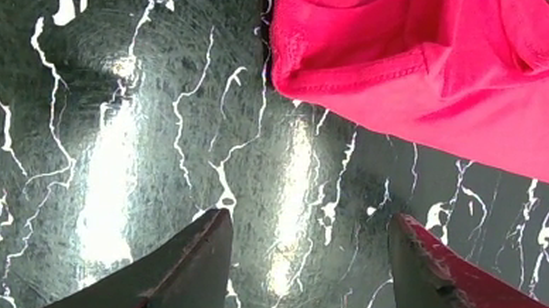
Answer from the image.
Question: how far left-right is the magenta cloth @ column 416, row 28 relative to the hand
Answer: right 57 mm

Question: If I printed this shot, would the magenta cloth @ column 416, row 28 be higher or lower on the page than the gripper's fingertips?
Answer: higher

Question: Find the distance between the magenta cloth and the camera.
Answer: 309 mm

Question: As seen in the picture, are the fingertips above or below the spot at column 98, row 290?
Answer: above

